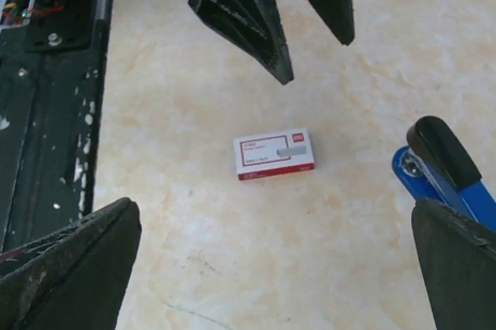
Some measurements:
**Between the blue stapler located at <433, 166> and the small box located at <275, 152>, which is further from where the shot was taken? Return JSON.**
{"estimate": "small box"}

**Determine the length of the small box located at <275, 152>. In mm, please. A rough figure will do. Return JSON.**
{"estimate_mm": 68}

